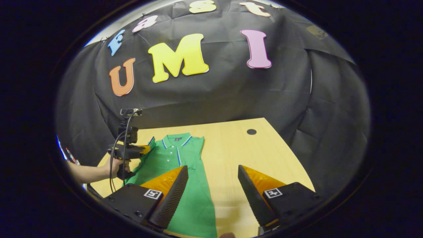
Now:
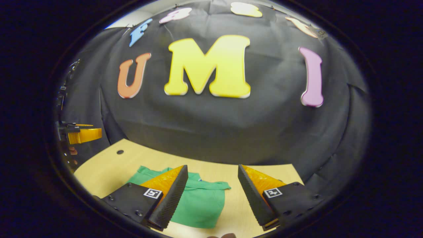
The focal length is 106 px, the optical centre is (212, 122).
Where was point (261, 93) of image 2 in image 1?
[216, 67]
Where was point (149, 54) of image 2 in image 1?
[133, 58]
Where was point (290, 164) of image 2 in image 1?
[263, 118]
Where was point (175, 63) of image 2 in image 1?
[156, 61]
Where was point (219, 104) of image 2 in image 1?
[191, 80]
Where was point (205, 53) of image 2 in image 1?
[174, 51]
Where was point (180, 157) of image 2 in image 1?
[174, 127]
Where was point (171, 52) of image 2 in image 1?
[151, 54]
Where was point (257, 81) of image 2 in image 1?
[212, 60]
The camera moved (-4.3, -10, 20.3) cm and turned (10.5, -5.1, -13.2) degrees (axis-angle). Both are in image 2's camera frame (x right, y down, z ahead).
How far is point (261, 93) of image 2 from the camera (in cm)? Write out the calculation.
Same point in image 1: (216, 67)
Lens distortion: too large to triangulate
Depth ≈ 34.1 cm
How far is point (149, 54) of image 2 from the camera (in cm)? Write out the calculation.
Same point in image 1: (133, 58)
Lens distortion: too large to triangulate
Depth ≈ 37.0 cm
